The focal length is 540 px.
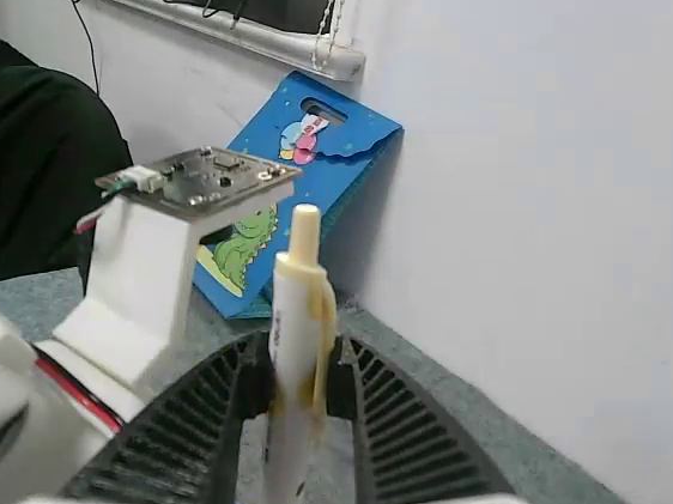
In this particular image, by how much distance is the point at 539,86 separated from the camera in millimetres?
454

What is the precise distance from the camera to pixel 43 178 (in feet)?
2.920

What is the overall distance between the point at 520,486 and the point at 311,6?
23.60 inches

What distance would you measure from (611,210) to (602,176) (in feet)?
0.090

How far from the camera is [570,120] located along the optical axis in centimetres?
43.9

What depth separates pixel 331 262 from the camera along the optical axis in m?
0.690

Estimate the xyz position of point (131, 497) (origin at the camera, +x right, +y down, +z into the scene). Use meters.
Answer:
(-0.029, 0.035, 0.078)

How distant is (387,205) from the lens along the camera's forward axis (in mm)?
600

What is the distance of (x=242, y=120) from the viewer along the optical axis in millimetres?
771

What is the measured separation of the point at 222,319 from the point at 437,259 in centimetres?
23.1

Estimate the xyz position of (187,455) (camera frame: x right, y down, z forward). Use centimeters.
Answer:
(-2.4, 3.3, 8.7)

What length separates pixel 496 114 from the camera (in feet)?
1.594

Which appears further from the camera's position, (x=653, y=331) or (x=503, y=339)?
(x=503, y=339)

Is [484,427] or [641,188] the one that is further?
[484,427]

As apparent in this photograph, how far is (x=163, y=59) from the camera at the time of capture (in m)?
0.908

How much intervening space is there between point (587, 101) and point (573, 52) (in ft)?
0.135

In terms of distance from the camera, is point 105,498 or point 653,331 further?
point 653,331

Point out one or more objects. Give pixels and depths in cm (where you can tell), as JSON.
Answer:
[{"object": "pen", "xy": [292, 353], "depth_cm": 11.6}, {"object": "blue bag", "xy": [303, 186]}]
